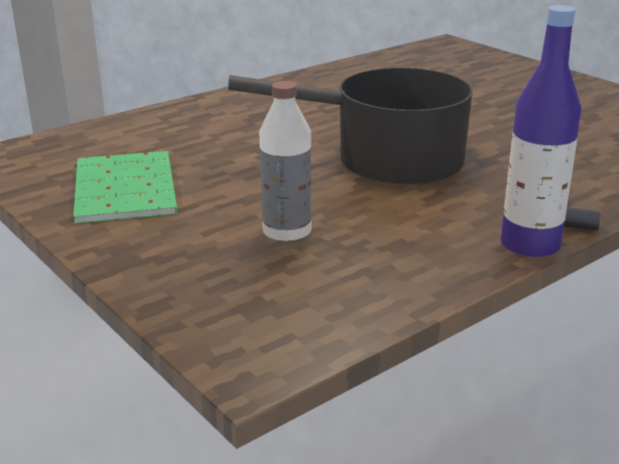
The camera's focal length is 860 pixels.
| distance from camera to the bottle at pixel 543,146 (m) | 1.00 |
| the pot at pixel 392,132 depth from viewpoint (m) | 1.23 |
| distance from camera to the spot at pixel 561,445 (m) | 2.13 |
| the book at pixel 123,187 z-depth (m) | 1.23 |
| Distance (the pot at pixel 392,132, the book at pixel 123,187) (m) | 0.39 |
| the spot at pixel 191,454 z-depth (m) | 2.11 |
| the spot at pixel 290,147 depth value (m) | 1.05 |
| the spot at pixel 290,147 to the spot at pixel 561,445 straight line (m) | 1.41 |
